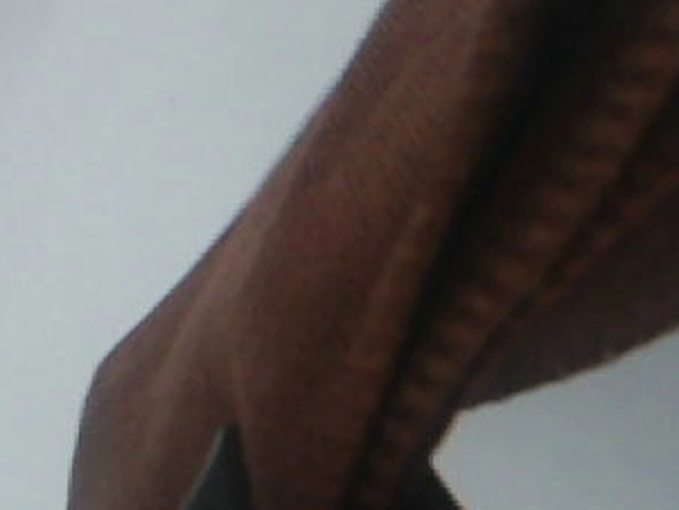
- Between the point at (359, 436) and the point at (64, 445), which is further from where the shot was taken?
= point at (64, 445)
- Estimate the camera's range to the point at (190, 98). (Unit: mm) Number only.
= 395
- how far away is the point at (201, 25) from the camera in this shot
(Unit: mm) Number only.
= 398
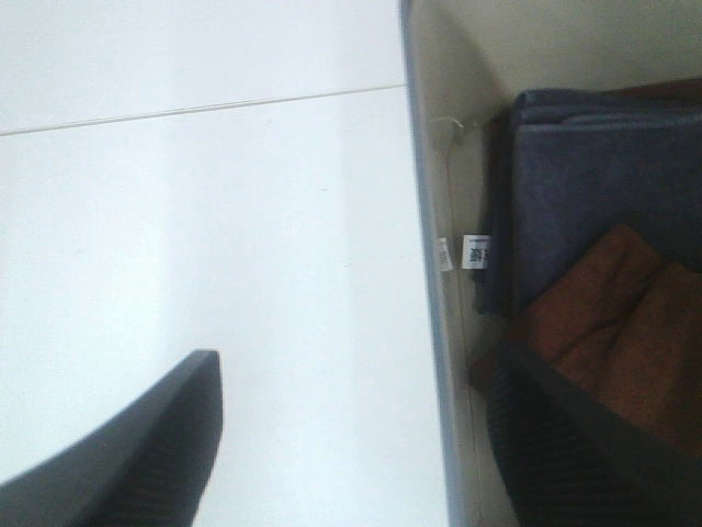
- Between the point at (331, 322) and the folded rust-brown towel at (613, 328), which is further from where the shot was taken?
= point at (331, 322)
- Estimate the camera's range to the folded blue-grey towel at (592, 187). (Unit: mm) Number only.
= 378
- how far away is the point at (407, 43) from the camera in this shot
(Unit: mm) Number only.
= 267
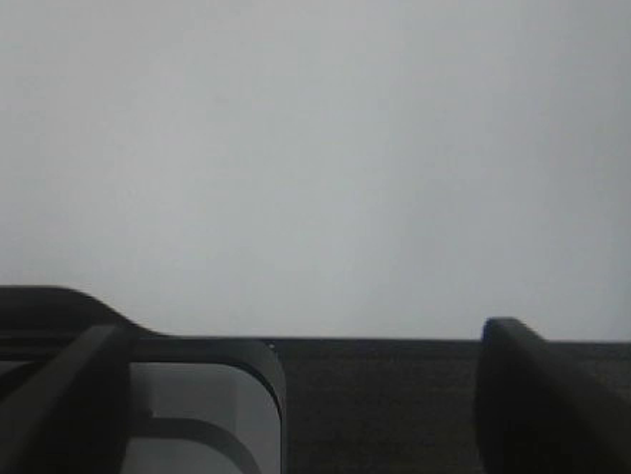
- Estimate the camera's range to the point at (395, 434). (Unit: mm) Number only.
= 1199
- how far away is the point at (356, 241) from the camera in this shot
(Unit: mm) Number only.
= 325
